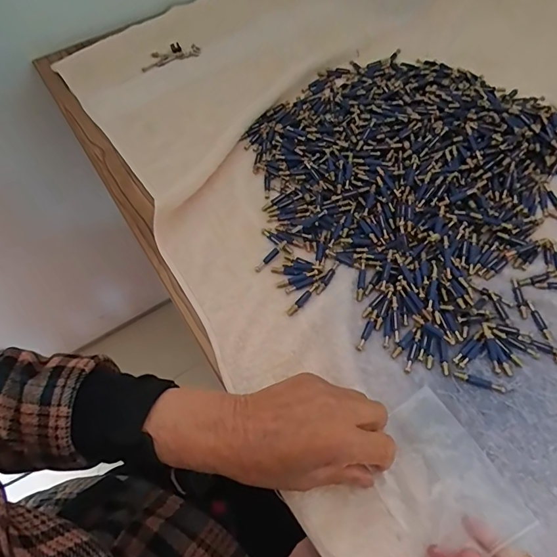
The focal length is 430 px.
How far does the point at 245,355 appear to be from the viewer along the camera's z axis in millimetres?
371

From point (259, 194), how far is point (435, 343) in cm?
23.0

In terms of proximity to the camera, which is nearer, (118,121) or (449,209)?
(449,209)

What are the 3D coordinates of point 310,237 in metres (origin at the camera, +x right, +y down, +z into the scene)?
(0.031, -0.041, 0.427)

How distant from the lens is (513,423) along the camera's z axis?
337 millimetres

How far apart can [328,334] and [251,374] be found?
0.074 metres

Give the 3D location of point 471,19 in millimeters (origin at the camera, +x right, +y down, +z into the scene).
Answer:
(270, -362, 603)

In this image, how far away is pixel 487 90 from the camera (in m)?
0.521

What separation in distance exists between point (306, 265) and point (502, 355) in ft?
0.606

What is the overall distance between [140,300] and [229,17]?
732 millimetres

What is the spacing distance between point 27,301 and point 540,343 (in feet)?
3.321

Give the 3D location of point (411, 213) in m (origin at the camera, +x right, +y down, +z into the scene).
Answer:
(0.130, -0.063, 0.421)

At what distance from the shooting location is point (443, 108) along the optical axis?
1.593 feet

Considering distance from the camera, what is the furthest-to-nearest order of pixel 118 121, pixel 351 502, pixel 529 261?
pixel 118 121, pixel 529 261, pixel 351 502

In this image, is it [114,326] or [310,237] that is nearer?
[310,237]

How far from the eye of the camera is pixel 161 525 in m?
0.376

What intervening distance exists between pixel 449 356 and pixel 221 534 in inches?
10.51

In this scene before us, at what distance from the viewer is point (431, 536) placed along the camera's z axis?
0.977 ft

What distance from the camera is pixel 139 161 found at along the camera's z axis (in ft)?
1.623

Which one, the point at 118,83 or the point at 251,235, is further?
the point at 118,83

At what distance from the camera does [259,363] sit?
365 millimetres

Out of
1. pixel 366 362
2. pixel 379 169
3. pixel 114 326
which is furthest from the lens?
pixel 114 326

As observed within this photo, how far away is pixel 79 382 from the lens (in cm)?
30.1
